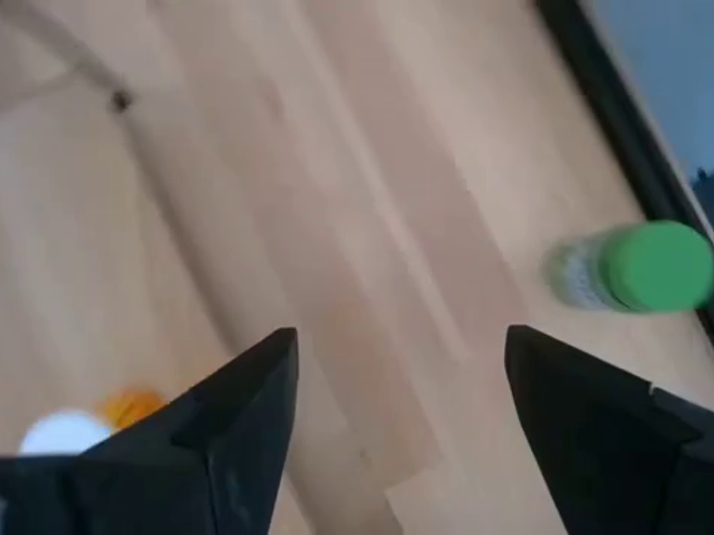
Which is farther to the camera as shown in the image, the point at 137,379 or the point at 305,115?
the point at 305,115

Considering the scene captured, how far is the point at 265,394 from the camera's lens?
7.7 cm

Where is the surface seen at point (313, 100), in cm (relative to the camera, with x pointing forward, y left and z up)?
(33.3, 3.0, 11.5)

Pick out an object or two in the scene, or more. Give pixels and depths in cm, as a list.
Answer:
- green-capped bottle (635, 271): 22.9 cm

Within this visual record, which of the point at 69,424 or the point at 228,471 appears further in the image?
the point at 69,424

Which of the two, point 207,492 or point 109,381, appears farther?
point 109,381

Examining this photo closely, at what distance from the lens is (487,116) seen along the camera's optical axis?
32.8 cm

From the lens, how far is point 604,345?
32.0cm

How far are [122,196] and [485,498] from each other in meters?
0.303

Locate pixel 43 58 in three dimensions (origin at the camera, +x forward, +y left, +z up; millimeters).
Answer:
(343, 223, 149)

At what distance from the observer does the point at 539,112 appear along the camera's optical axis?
32.6cm

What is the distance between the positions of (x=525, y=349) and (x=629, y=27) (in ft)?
1.077

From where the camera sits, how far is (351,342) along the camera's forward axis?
0.327 metres

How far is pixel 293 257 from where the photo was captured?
33.0 cm

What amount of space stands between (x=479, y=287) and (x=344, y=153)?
0.129 metres

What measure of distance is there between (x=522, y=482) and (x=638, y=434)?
29.2 centimetres

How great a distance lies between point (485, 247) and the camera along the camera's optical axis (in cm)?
32.5

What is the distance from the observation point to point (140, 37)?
0.340 m
